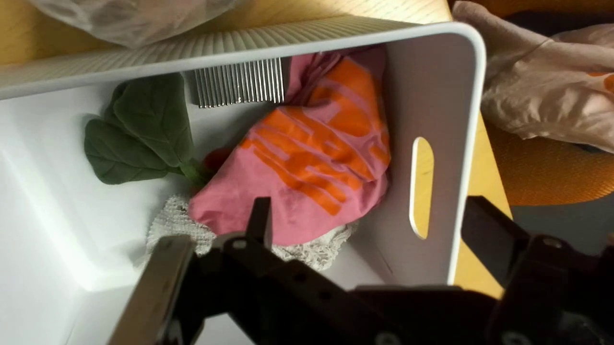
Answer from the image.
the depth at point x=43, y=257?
14.2 in
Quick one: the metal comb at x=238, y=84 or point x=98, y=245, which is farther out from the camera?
point x=98, y=245
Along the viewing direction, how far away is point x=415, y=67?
10.4 in
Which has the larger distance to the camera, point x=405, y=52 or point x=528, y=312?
point x=405, y=52
